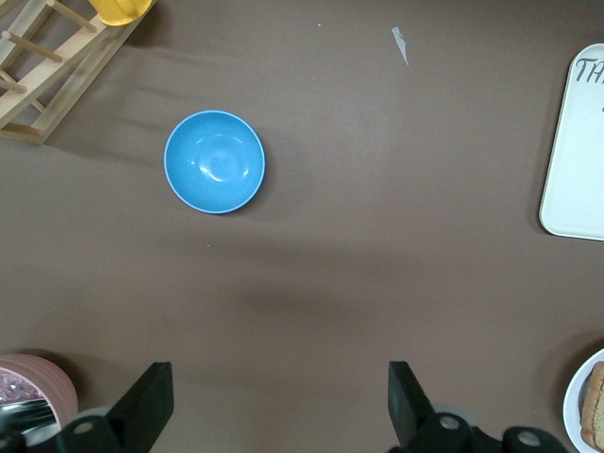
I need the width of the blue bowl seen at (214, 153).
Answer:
It measures about 134 millimeters.
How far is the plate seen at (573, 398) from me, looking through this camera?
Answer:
544 millimeters or so.
